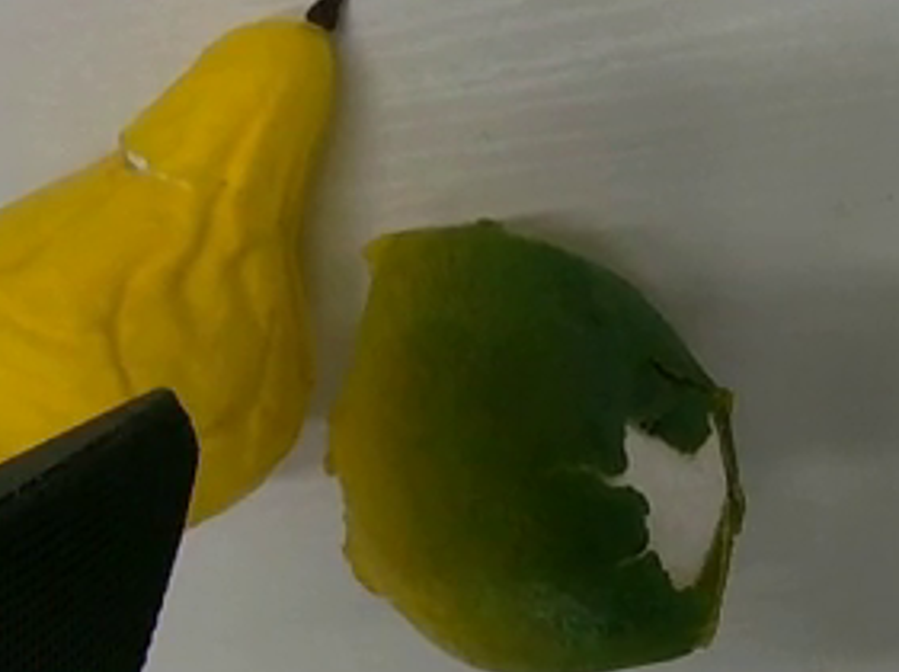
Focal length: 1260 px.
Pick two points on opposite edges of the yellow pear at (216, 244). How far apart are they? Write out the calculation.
Actual size ≈ 5.1 cm
Edge pixels: (128, 128), (312, 370)
Apparent size = √((312 − 128)² + (370 − 128)²) = 304 px
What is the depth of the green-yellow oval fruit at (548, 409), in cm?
20.0
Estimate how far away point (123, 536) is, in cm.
13.1
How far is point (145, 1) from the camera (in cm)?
22.1
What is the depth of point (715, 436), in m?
0.22
